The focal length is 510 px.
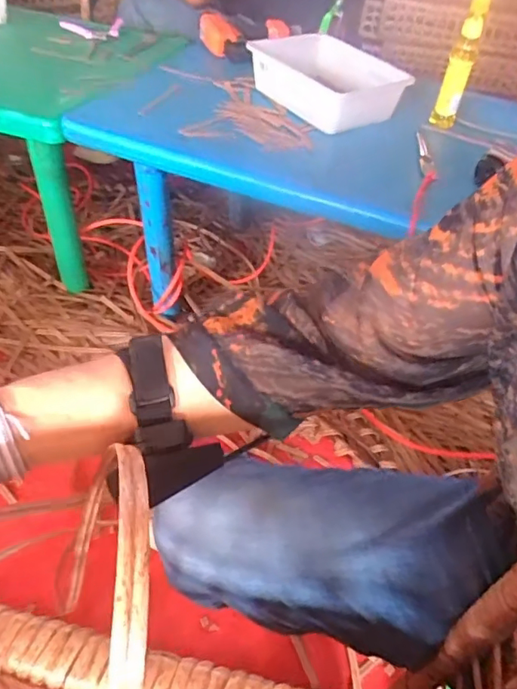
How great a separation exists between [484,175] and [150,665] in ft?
2.583

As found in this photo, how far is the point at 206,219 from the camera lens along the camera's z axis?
155.8 centimetres

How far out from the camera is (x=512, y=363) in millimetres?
299

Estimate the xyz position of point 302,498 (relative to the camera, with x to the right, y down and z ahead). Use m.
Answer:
(0.036, 0.128, 0.426)

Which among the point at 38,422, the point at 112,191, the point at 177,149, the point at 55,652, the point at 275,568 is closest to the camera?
the point at 55,652

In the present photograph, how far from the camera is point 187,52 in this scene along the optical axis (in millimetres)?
1130

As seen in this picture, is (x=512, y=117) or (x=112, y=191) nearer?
(x=512, y=117)

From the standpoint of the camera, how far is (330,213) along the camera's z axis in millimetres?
1029

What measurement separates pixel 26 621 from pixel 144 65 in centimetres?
115.1

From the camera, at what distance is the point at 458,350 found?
1.039 feet

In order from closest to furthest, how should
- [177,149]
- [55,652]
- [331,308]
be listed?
[55,652] → [331,308] → [177,149]

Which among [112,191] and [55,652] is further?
[112,191]

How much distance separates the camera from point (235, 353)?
1.108ft

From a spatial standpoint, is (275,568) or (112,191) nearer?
(275,568)

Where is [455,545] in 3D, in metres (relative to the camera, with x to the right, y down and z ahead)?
(0.157, 0.159, 0.408)

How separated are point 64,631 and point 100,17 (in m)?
1.778

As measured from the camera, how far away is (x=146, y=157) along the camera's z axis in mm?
823

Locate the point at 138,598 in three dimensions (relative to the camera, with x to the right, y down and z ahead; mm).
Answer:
(-44, 93, 191)

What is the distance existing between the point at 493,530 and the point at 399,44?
2.213 meters

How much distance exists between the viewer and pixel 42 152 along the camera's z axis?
976mm

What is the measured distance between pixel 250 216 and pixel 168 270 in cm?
55.1

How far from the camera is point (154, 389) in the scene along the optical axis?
329 millimetres

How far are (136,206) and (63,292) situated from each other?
403 millimetres
